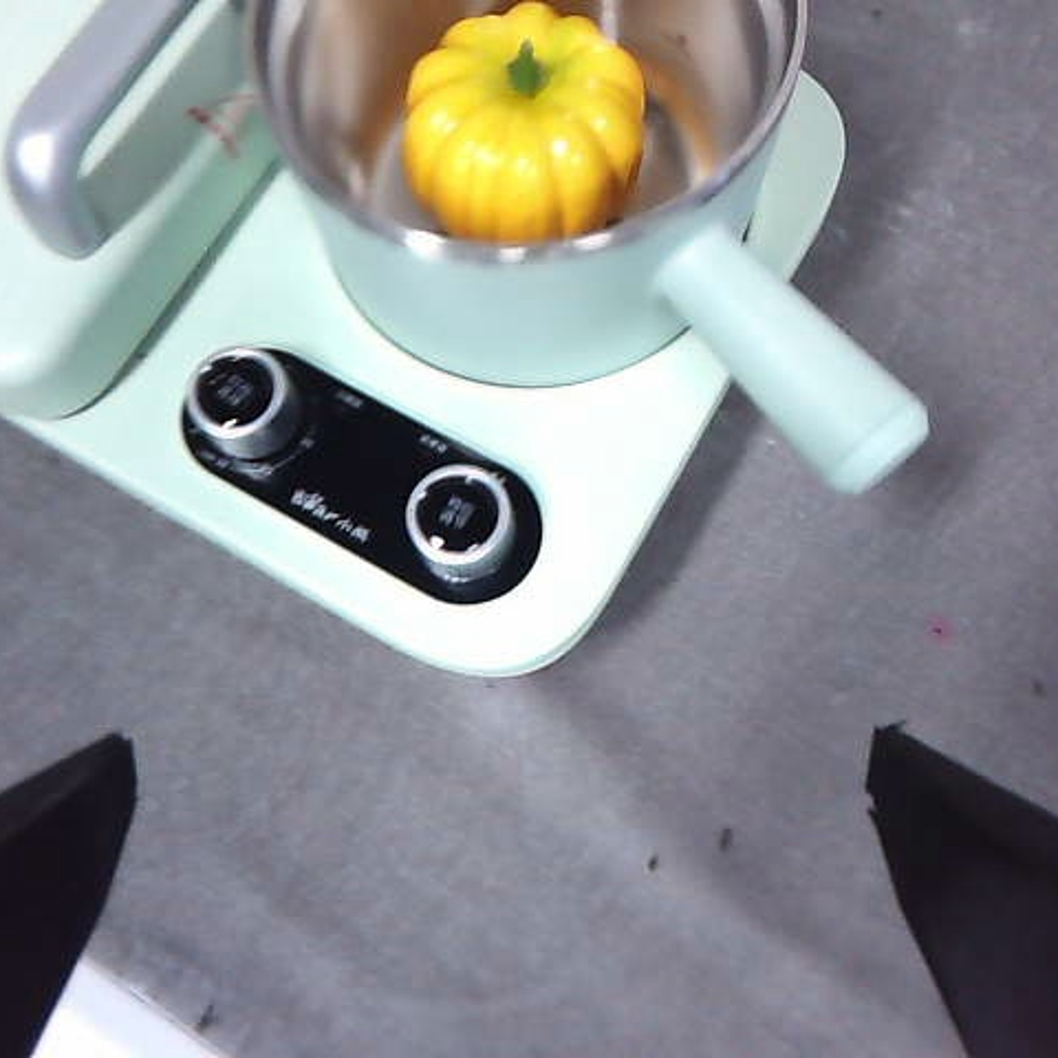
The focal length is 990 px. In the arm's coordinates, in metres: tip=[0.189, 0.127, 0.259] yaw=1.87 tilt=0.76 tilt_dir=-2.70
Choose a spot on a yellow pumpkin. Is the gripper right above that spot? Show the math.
Yellow pumpkin: pixel (523, 126)
Going straight down, the gripper lands at: (587, 870)
Offset right in the picture ≈ -0.011 m
Offset up in the picture ≈ 0.209 m
Picture right, in the arm's axes = (cos(yaw), sin(yaw)) = (cos(1.87), sin(1.87)) = (-0.295, 0.956)
Picture up, in the arm's axes = (-sin(yaw), cos(yaw)) = (-0.956, -0.295)
Move = offset right · picture right + offset up · picture up = -0.011 · (-0.295, 0.956) + 0.209 · (-0.956, -0.295) = (-0.197, -0.072) m
Goal = tip + move = (0.189, 0.127) + (-0.197, -0.072) = (-0.008, 0.055) m
Length of the move = √((-0.197)² + (-0.072)²) = 0.210 m
Lined up (within 0.02 m)? 0.210 ≥ 0.02, so no
